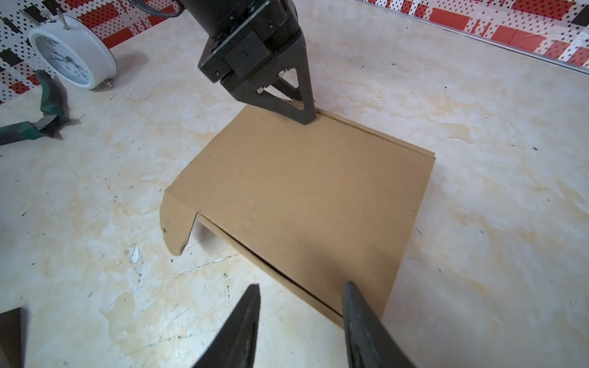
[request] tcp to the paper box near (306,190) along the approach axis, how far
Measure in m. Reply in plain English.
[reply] The gripper's remaining advance to be level with the paper box near (306,190) is 0.092 m.
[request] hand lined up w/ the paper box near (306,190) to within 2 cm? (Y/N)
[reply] Y
